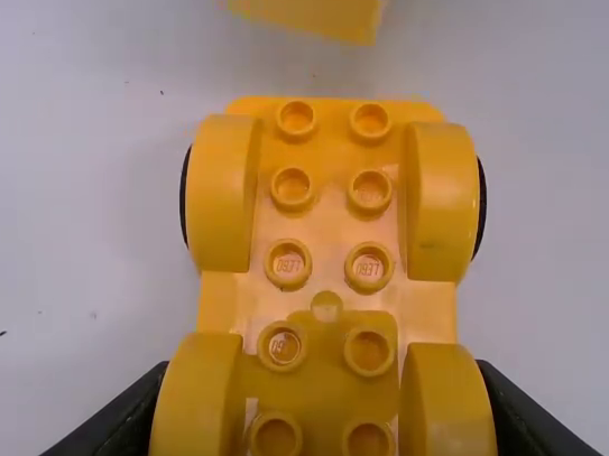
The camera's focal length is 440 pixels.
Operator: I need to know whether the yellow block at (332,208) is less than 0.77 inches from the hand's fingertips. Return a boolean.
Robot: false
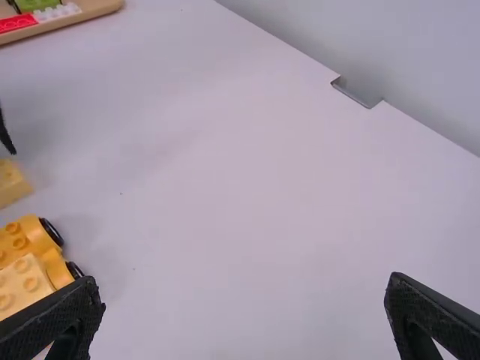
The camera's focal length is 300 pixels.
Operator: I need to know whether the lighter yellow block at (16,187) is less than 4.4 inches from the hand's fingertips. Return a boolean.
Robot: false
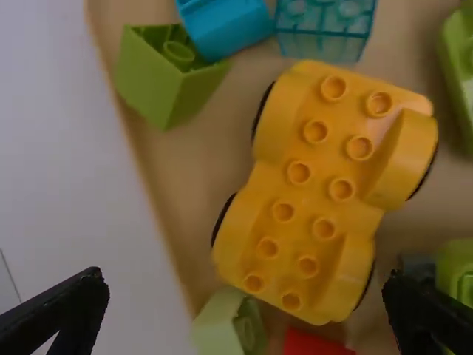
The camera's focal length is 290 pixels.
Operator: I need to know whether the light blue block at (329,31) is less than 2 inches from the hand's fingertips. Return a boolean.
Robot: false
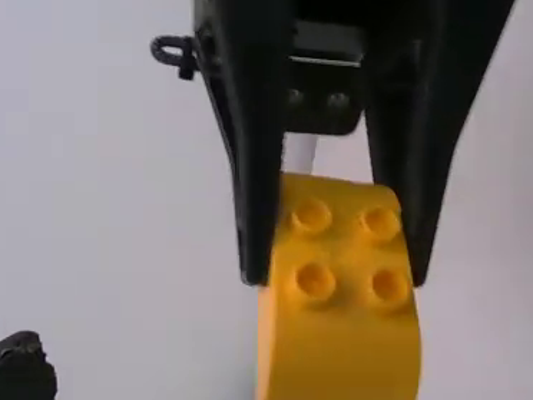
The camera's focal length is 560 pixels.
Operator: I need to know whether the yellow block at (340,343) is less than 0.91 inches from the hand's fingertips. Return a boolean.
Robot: true
